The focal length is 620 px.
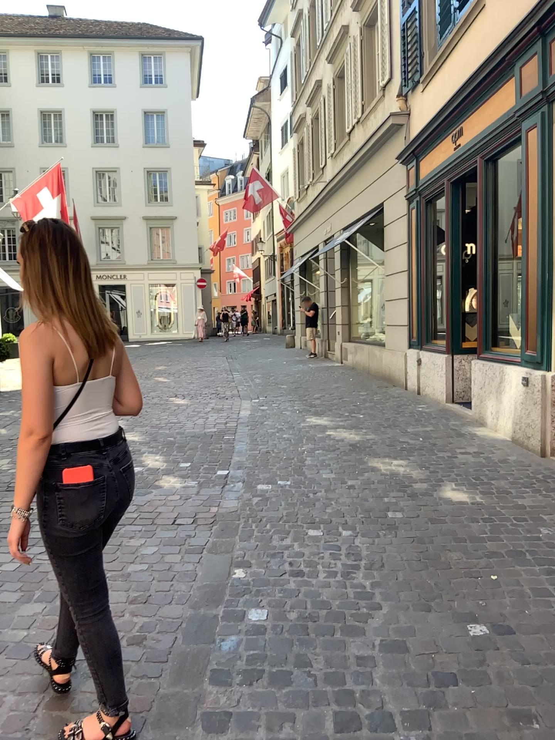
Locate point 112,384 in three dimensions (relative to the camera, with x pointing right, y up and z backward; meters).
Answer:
(-0.50, -0.05, -1.88)

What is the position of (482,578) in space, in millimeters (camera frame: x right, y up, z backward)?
(957, -987, -2898)

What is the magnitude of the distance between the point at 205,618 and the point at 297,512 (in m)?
1.38

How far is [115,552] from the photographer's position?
3328mm

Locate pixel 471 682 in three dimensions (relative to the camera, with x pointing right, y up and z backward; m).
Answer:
(0.66, -1.08, -2.13)

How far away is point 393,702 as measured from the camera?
2047mm

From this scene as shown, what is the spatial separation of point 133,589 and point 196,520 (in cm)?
94

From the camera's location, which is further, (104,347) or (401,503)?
(401,503)

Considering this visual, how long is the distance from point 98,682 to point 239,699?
51 centimetres

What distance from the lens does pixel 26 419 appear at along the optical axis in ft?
5.47

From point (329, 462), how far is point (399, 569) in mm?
1970

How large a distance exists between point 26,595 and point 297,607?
124 cm

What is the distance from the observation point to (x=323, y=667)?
7.36 ft

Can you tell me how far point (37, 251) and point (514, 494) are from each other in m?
3.44

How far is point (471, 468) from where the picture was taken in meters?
4.70

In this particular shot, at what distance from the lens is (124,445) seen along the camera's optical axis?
191cm

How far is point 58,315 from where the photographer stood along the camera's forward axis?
5.59 ft

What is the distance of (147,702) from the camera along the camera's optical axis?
6.81 feet

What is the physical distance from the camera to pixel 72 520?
1.71 m
